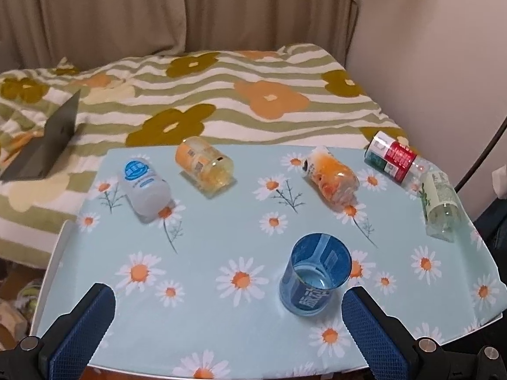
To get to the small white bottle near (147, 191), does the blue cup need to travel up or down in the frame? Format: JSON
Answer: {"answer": "up"}
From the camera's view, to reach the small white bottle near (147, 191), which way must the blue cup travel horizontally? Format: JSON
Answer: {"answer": "left"}
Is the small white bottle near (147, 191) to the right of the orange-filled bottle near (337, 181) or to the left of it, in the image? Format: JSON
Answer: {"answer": "left"}
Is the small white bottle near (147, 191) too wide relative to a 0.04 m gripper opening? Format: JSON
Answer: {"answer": true}
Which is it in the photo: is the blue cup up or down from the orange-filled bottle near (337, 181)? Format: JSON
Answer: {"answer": "down"}
